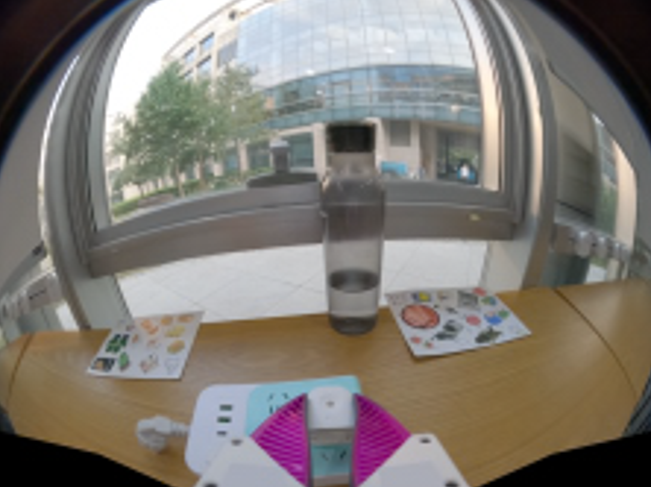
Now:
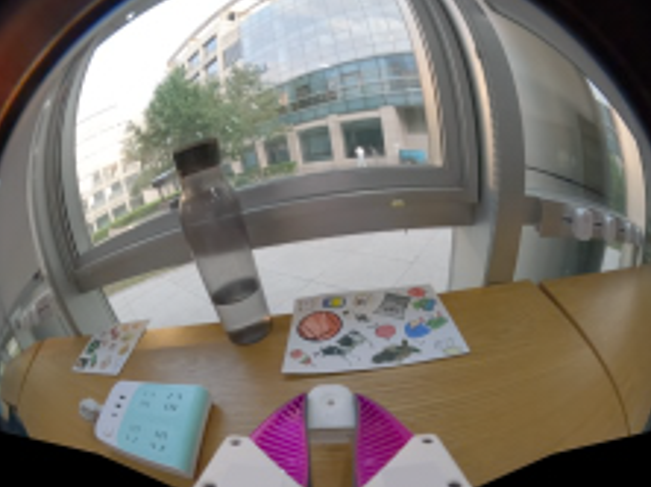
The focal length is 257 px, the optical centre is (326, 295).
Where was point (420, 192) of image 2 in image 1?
[487, 210]
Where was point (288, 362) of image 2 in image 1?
[413, 346]
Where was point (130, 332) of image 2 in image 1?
[177, 327]
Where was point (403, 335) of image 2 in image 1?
[486, 324]
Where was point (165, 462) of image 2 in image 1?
hidden
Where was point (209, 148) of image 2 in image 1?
[372, 133]
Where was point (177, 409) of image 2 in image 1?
hidden
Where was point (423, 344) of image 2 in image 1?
[503, 329]
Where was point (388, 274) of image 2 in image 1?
hidden
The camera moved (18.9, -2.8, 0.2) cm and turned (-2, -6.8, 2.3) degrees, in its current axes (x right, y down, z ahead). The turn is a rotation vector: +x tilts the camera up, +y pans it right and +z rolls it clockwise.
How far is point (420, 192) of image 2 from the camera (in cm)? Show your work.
In image 1: (487, 210)
Lens distortion: too large to triangulate
Depth by eye ≈ 33.2 cm
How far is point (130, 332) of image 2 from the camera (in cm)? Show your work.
In image 1: (177, 327)
Lens distortion: too large to triangulate
Depth by eye ≈ 38.5 cm
